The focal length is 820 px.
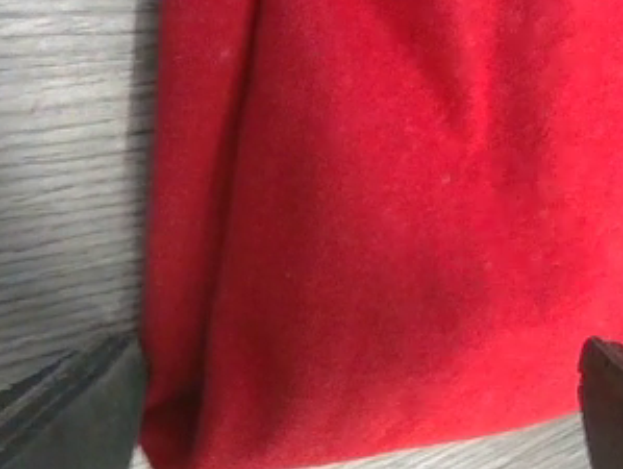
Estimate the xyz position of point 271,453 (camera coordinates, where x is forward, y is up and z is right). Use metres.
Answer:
(0.154, -0.041, -0.007)

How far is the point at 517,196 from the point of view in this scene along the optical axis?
0.580ft

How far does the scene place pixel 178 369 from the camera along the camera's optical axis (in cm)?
15.6

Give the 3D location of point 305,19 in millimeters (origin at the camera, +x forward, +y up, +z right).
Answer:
(142, 37, -1)

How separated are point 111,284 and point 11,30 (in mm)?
46

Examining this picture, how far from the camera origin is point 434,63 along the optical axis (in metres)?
0.157

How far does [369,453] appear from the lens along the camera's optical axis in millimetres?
169

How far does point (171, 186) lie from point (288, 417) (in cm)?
4.7

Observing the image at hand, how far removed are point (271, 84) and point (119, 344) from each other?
52 mm

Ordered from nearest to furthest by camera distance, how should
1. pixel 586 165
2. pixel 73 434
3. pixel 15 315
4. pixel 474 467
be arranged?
pixel 73 434 < pixel 15 315 < pixel 586 165 < pixel 474 467

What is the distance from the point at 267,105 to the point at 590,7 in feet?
0.256

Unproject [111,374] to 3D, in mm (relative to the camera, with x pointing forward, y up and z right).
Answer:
(133, -22, -32)

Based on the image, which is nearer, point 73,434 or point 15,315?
point 73,434

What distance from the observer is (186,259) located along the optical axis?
0.492 feet

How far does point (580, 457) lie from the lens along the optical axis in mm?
261

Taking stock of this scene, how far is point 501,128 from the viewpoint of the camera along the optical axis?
17.1 centimetres

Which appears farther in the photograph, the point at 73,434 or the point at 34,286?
the point at 34,286

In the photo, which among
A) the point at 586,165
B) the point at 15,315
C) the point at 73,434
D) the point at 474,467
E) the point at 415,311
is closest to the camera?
the point at 73,434

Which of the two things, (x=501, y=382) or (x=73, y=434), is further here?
(x=501, y=382)

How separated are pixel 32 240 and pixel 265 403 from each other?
5.0 centimetres

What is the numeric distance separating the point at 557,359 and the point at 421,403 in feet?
0.141

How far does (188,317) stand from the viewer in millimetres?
154

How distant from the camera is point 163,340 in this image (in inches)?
6.04
